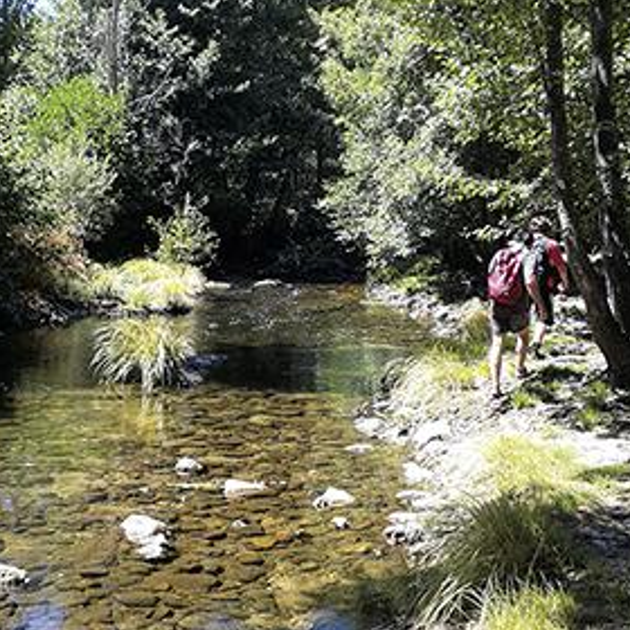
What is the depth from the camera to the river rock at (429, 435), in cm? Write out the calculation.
Edge pixels: (412, 439), (449, 427)
Actual size parallel to the image plane ~ 39.6 cm
Apparent size = sqrt((449 - 412)**2 + (439 - 427)**2) = 39 px
Focal length ~ 930 px
Distance = focal length * actual size / apparent size = 930 * 39.6 / 39 = 944.3 cm
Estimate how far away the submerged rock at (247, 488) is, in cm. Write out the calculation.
Edge pixels: (222, 488), (266, 488)
Actual size parallel to the image plane ~ 37.7 cm
Apparent size = 266 - 222 = 44 px
Distance = focal length * actual size / apparent size = 930 * 37.7 / 44 = 796.8 cm
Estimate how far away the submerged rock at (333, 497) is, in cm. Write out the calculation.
Edge pixels: (312, 503), (354, 498)
Actual size parallel to the image plane ~ 35.2 cm
Apparent size = sqrt((354 - 312)**2 + (503 - 498)**2) = 42 px
Distance = focal length * actual size / apparent size = 930 * 35.2 / 42 = 779.4 cm
